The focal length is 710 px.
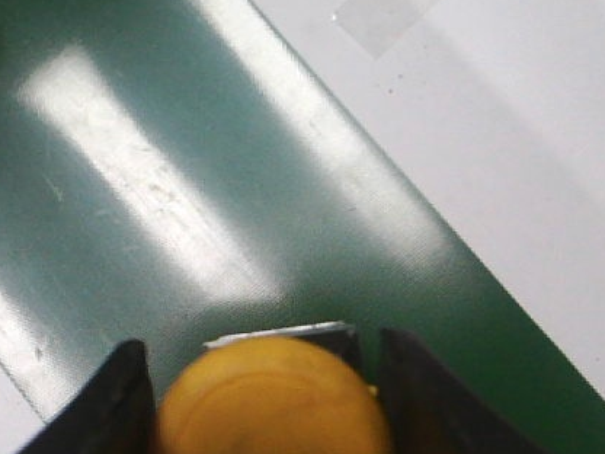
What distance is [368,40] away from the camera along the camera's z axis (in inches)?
13.21

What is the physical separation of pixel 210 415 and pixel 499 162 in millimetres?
260

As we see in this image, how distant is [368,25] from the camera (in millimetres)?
336

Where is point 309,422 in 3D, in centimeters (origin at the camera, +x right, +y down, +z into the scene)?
(0.1, 2.6, 9.8)

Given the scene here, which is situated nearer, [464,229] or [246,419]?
[246,419]

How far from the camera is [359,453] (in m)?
0.10

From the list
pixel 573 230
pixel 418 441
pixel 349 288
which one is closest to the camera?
pixel 418 441

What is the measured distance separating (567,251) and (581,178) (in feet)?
0.11

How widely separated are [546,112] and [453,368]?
0.500ft

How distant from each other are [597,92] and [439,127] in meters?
0.07

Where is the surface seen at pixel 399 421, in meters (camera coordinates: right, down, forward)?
(0.013, 0.027, 0.101)

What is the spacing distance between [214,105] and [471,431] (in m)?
0.18

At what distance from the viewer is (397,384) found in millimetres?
100

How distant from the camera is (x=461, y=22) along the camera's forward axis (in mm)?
340

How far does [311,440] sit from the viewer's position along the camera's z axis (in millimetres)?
97

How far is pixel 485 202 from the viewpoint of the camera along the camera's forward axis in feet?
1.08

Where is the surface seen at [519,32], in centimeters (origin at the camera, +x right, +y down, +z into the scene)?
(10.2, -9.1, 34.1)

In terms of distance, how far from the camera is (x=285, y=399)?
0.10m

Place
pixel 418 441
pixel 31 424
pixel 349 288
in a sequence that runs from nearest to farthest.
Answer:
1. pixel 418 441
2. pixel 349 288
3. pixel 31 424

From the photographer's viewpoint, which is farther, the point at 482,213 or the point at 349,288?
the point at 482,213

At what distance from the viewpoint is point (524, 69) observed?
0.34 meters

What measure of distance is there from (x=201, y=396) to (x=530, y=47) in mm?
290

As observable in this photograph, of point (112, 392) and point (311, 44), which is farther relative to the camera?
point (311, 44)
